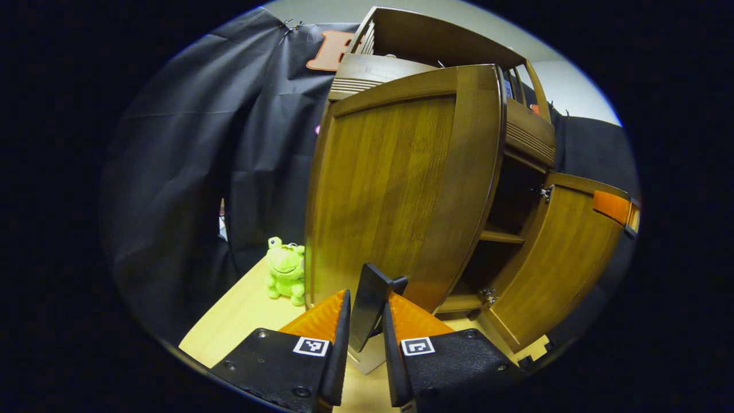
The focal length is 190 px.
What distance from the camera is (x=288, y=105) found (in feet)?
1.744

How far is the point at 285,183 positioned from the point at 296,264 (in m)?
0.355

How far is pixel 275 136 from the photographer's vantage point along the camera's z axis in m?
0.548

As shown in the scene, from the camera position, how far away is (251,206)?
571mm

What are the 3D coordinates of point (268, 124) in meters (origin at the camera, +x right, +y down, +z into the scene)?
(-0.351, -0.339, 0.525)

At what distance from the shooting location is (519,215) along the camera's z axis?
372 mm

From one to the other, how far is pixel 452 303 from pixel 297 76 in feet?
3.476

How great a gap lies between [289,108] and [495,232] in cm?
79.3

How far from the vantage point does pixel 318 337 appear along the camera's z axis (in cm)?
6.7

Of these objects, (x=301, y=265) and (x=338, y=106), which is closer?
(x=338, y=106)

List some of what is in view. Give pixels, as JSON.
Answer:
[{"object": "dark handle", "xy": [375, 298]}]

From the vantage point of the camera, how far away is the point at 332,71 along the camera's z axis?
1.729 ft

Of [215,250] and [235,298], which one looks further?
[215,250]

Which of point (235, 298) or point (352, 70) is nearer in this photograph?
point (352, 70)

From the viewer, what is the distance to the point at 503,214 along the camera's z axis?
450 mm

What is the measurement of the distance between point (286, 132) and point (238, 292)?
631mm

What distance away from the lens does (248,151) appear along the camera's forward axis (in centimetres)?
50.3

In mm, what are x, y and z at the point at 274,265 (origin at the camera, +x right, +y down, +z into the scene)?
(-240, 171, 419)
